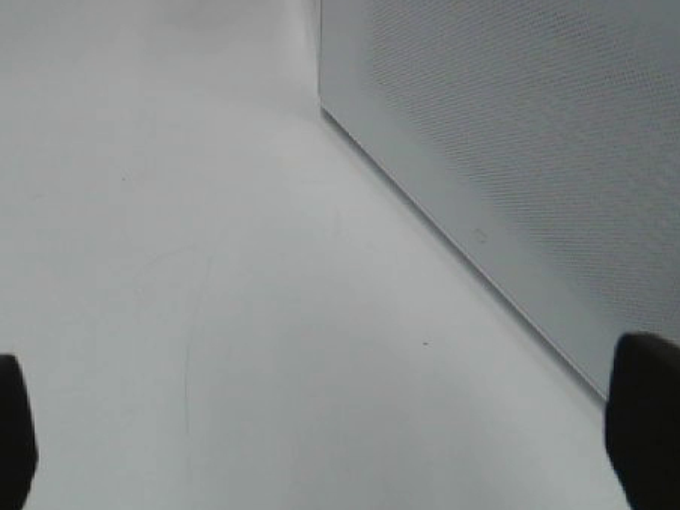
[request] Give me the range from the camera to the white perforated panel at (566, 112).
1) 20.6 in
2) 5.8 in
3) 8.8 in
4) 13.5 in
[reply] 4
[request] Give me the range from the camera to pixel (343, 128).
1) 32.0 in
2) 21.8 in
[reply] 2
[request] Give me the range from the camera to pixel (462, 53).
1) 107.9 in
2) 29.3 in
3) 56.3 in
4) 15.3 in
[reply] 4
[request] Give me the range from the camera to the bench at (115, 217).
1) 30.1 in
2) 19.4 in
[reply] 2
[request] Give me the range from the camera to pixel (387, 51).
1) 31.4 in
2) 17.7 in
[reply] 2
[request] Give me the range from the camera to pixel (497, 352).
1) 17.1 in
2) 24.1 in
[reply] 1
